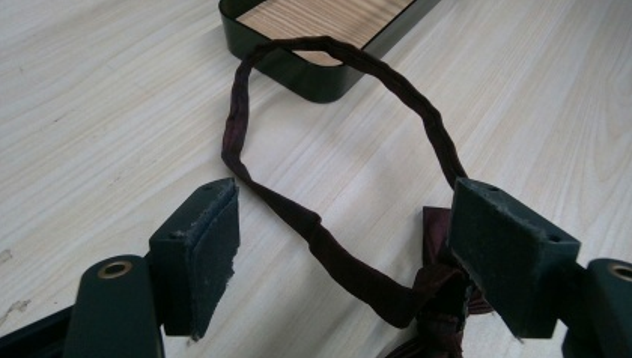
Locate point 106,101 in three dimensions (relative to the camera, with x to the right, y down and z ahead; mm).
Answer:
(-129, -47, 199)

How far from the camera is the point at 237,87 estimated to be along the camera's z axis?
20.2cm

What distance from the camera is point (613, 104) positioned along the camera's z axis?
0.236 m

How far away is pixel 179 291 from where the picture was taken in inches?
2.70

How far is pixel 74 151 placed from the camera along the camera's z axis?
18.0cm

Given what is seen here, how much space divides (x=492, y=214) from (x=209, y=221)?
0.068m

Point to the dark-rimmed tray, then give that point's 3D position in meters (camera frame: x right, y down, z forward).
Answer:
(298, 69), at (-0.010, -0.065, 0.195)

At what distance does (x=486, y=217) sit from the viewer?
0.269 feet

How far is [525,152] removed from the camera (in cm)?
20.7

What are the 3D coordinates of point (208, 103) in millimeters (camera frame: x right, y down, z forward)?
(-67, -48, 204)

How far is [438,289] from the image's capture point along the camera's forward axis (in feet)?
0.358

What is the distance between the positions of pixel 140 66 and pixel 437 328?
0.230 meters

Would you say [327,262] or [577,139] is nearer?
[327,262]

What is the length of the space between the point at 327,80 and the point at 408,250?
0.352 feet

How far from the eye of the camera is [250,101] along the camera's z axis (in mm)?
208

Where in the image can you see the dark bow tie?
(440, 298)

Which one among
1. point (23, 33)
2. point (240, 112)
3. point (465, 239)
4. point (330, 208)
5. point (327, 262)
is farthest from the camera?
point (23, 33)

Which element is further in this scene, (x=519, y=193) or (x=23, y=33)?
(x=23, y=33)

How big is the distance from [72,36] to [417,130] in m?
0.243
